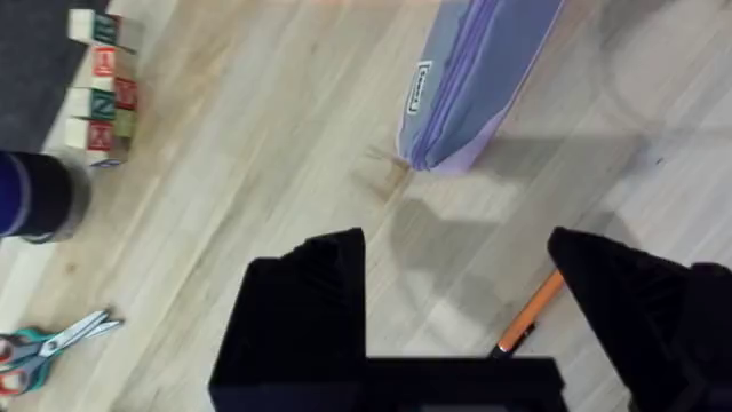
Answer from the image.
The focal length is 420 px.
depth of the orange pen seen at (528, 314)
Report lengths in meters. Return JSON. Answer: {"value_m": 0.340}
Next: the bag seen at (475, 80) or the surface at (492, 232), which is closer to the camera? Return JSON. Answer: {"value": "bag seen at (475, 80)"}
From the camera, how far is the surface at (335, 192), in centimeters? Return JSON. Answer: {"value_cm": 40.1}
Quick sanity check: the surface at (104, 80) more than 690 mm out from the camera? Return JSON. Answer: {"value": false}
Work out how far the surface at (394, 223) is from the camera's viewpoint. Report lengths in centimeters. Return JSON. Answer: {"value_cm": 38.3}
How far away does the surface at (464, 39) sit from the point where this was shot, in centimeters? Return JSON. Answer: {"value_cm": 26.1}
